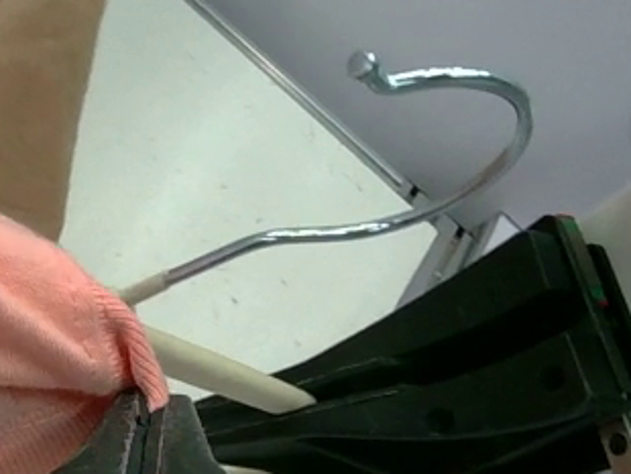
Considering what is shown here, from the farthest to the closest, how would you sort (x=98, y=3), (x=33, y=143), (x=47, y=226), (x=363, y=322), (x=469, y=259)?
1. (x=469, y=259)
2. (x=363, y=322)
3. (x=47, y=226)
4. (x=33, y=143)
5. (x=98, y=3)

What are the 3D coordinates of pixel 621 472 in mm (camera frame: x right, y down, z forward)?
(81, 63, 222)

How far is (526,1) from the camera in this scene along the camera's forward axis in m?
0.70

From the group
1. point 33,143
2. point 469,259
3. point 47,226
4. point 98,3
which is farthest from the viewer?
point 469,259

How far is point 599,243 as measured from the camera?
0.24 meters

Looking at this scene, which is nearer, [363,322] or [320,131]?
[363,322]

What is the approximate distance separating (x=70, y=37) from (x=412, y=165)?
0.55 m

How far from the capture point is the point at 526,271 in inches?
9.17

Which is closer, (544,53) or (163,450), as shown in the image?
(163,450)

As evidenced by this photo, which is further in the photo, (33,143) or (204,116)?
(204,116)

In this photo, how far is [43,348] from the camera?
5.57 inches

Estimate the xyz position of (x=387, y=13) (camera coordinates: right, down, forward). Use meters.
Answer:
(0.060, -0.195, 0.743)

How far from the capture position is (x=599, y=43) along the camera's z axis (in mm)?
701

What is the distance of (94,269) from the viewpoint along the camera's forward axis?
516 millimetres

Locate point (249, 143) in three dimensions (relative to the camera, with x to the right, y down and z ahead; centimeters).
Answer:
(-5.6, -7.7, 67.3)

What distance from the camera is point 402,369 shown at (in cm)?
24.8

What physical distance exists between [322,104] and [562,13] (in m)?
0.21

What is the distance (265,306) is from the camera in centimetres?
58.6

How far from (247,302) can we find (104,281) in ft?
0.36

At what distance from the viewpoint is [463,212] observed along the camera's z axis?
2.682 feet

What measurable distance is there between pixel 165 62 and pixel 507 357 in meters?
0.51

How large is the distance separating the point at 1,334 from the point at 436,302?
14.1cm

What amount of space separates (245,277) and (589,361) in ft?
1.28
